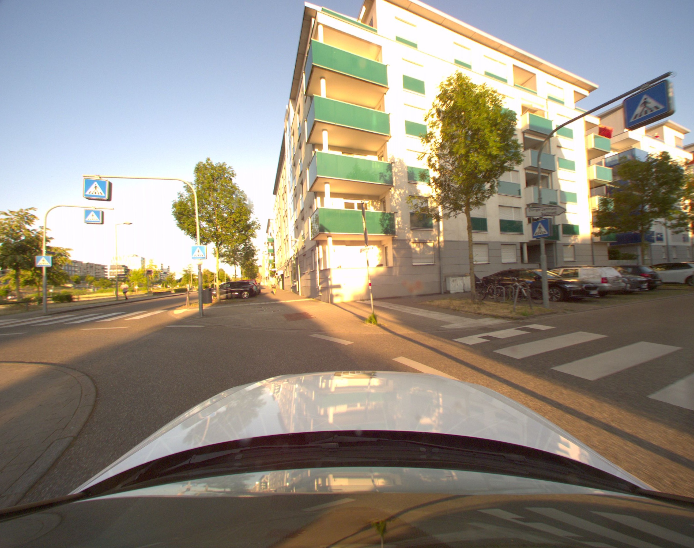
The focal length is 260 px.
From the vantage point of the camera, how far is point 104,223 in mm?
15746

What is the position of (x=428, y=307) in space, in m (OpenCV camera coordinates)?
(3.03, 1.38, 10.26)

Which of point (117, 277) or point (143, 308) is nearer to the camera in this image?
point (143, 308)

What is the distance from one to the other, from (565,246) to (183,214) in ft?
94.5

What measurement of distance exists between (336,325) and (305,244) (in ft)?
41.6

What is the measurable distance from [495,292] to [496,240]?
8.76m

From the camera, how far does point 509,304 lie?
9887 mm

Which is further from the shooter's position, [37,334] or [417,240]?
[417,240]

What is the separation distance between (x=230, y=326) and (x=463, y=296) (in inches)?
438

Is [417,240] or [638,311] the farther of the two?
[417,240]

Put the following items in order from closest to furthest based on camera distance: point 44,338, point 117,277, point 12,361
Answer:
point 12,361, point 44,338, point 117,277

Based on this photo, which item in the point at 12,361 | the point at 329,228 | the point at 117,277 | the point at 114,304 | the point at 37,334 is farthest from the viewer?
the point at 117,277

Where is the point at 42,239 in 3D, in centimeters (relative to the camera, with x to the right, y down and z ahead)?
(-2042, -215, 1714)

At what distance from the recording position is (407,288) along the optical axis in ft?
50.0

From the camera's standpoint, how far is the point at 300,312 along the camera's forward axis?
35.5 feet

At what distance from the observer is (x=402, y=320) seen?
8069mm

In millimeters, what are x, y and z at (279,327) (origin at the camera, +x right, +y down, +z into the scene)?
(-2245, 1690, 8029)

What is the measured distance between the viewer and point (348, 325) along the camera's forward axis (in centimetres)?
771

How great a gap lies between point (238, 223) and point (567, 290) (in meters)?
19.4

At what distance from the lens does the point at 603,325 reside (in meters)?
6.54

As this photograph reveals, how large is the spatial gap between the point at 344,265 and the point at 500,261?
11.5 metres

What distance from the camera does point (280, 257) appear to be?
3996 cm

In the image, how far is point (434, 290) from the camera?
16.0 metres
